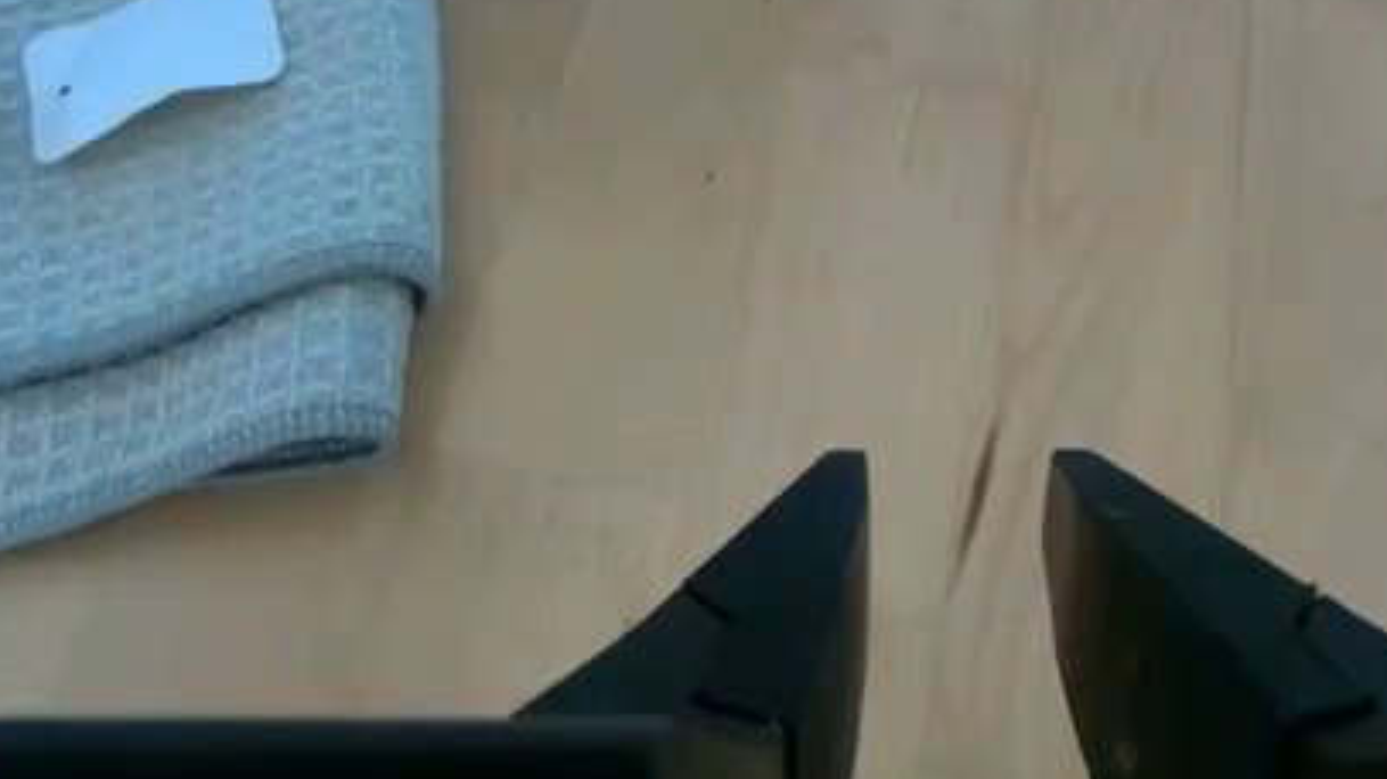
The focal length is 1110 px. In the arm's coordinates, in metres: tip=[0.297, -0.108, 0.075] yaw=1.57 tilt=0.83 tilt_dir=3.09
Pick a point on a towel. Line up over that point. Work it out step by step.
Towel: pixel (59, 339)
Spot straight below the gripper: (881, 676)
Gap right in the picture ≈ -0.152 m
Gap up in the picture ≈ 0.059 m
Picture right, in the arm's axes = (cos(yaw), sin(yaw)) = (cos(1.57), sin(1.57)) = (0.001, 1.000)
Picture up, in the arm's axes = (-sin(yaw), cos(yaw)) = (-1.000, 0.001)
Move = gap right × picture right + gap up × picture up = -0.152 × (0.001, 1.000) + 0.059 × (-1.000, 0.001) = (-0.059, -0.152) m
Target = tip + move = (0.297, -0.108) + (-0.059, -0.152) = (0.238, -0.260) m
Distance to move = √((-0.059)² + (-0.152)²) = 0.163 m
Lined up before the move (within 0.02 m)? 0.163 ≥ 0.02, so no
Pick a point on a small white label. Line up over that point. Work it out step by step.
Small white label: pixel (189, 39)
Spot straight below the gripper: (881, 676)
Gap right in the picture ≈ -0.141 m
Gap up in the picture ≈ 0.123 m
Picture right, in the arm's axes = (cos(yaw), sin(yaw)) = (cos(1.57), sin(1.57)) = (0.001, 1.000)
Picture up, in the arm's axes = (-sin(yaw), cos(yaw)) = (-1.000, 0.001)
Move = gap right × picture right + gap up × picture up = -0.141 × (0.001, 1.000) + 0.123 × (-1.000, 0.001) = (-0.123, -0.141) m
Target = tip + move = (0.297, -0.108) + (-0.123, -0.141) = (0.174, -0.249) m
Distance to move = √((-0.123)² + (-0.141)²) = 0.187 m
Lined up before the move (within 0.02 m)? 0.187 ≥ 0.02, so no
